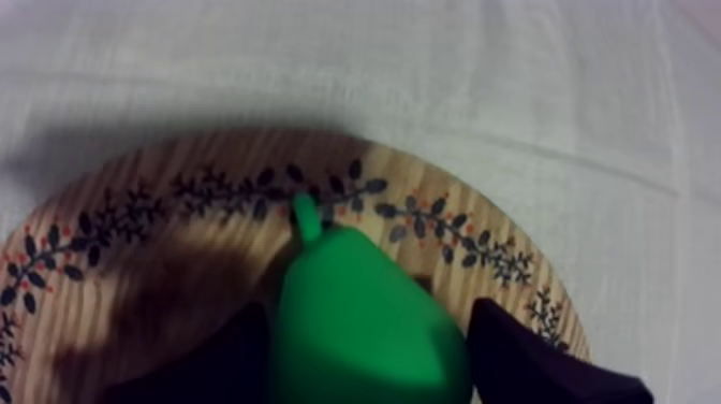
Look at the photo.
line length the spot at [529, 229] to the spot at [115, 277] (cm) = 19
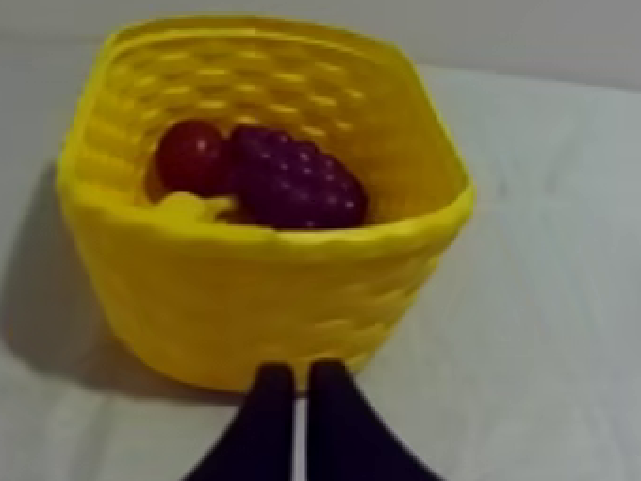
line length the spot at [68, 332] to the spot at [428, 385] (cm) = 18
